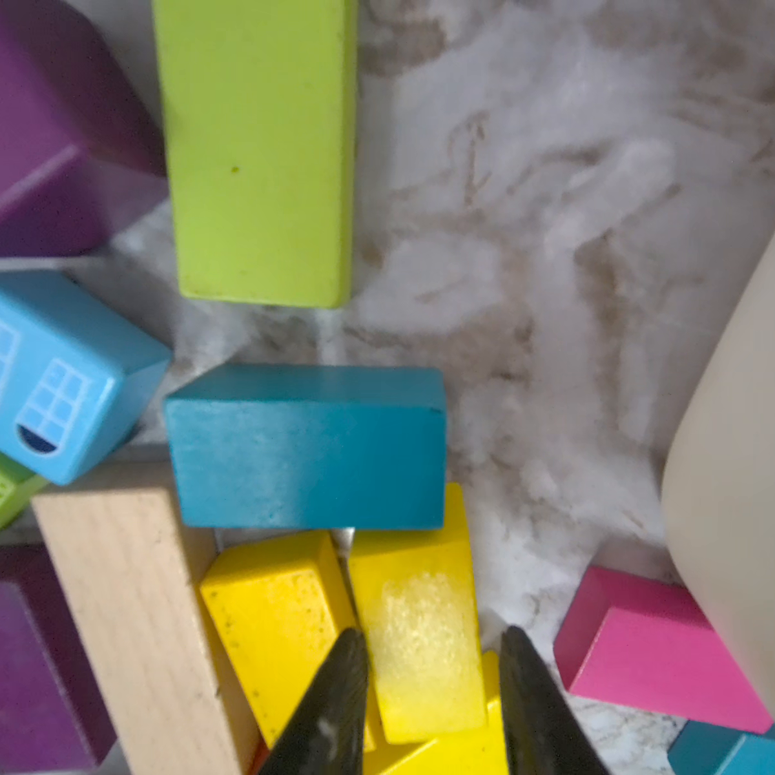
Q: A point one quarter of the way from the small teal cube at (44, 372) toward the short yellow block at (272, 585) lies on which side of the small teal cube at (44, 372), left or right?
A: right
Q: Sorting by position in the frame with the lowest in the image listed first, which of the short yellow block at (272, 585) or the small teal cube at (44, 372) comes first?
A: the short yellow block
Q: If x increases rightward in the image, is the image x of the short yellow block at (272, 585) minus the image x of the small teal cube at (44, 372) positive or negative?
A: positive
